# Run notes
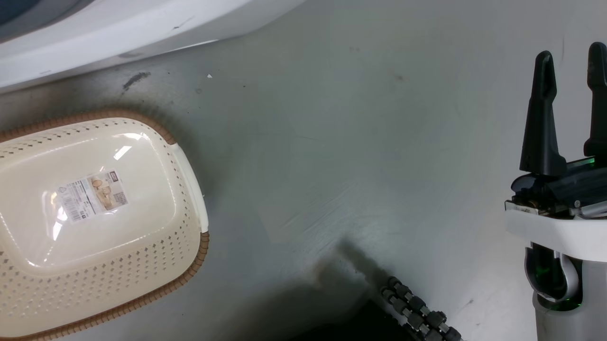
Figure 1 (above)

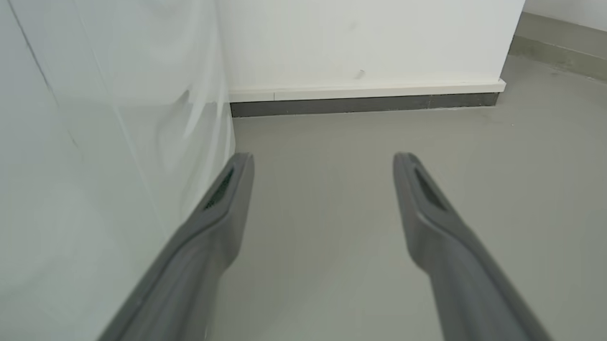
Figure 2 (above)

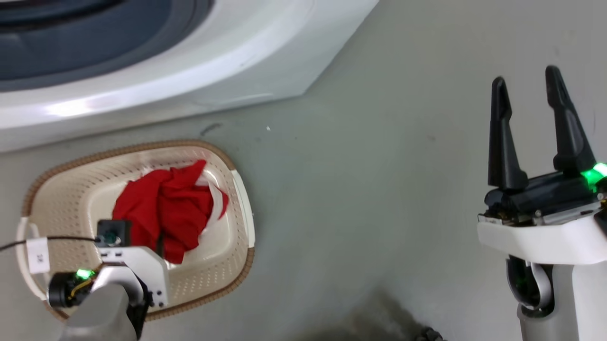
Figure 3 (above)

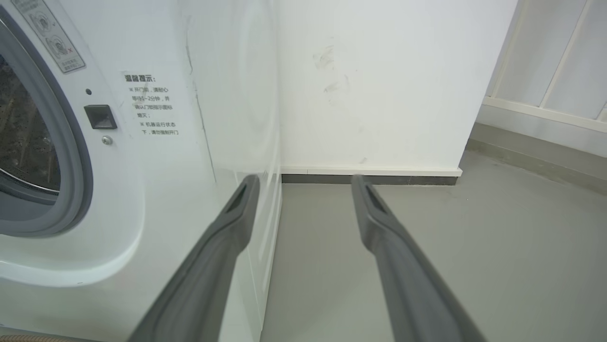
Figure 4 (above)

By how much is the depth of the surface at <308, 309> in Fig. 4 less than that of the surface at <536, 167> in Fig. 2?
209 mm
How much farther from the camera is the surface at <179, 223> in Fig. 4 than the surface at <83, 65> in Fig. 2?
33 mm
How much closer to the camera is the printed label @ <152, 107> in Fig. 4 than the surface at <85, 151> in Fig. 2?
35 mm
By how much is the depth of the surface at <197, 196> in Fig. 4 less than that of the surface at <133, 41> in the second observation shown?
62 mm
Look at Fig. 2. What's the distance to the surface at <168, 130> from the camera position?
approximately 366 mm
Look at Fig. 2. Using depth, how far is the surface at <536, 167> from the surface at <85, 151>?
approximately 824 mm
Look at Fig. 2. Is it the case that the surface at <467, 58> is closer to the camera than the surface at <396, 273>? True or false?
false
